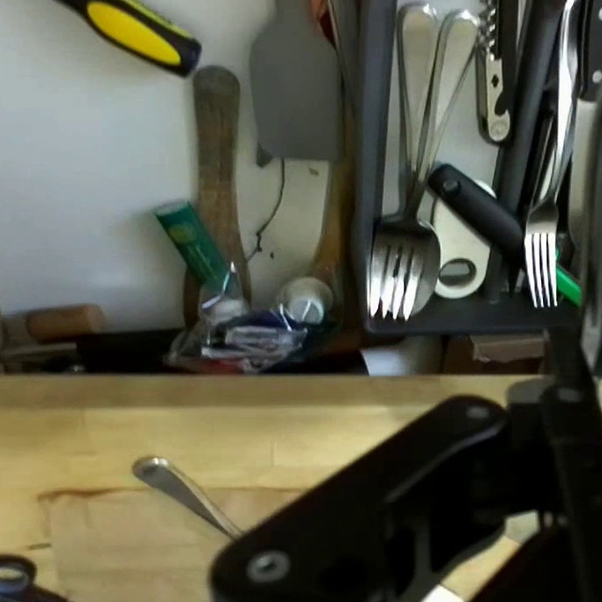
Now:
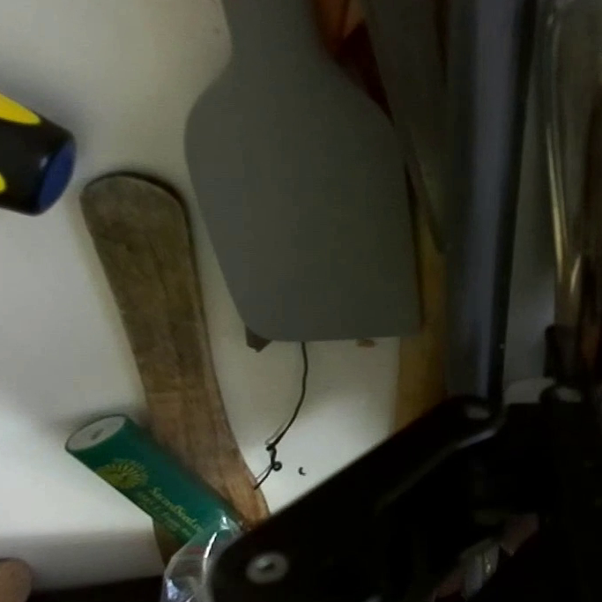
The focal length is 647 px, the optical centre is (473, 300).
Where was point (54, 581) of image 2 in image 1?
[113, 325]
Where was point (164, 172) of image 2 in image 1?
[232, 69]
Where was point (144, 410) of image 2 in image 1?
[196, 200]
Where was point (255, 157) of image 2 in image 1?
[278, 63]
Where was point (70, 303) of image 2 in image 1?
[172, 133]
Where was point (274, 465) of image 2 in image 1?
[258, 248]
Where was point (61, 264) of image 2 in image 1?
[173, 111]
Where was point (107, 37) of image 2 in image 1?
[221, 8]
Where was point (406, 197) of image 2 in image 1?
[340, 88]
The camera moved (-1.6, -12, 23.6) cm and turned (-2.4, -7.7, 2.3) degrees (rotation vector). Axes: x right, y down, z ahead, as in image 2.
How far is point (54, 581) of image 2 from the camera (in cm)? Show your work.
In image 1: (113, 325)
Lens distortion: small
With the camera's turn undone = (113, 325) rotated by (2.4, 7.7, -2.3) degrees = (221, 309)
Parallax in y = 309 - 581 = -272 px
Pixels from centre = 309 - 300 = 9 px
Depth = (focal length * move down - pixels from centre * move ahead) / parallax = (647 * (-12) - 9 * 23.6) / (-272) = (-7764 - 212.4) / (-272) = -7976.4 / (-272) = 29.3 cm
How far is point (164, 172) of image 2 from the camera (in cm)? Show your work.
In image 1: (232, 69)
Lens distortion: small
With the camera's turn undone = (232, 69) rotated by (2.4, 7.7, -2.3) degrees = (315, 56)
Parallax in x = 315 - 164 = 151 px
Pixels from centre = 315 - 473 = -158 px
Depth = (focal length * move right - pixels from centre * move ahead) / parallax = (647 * (-1.6) - (-158) * 23.6) / 151 = (-1035.2 - (-3728.8)) / 151 = 2693.6 / 151 = 17.8 cm
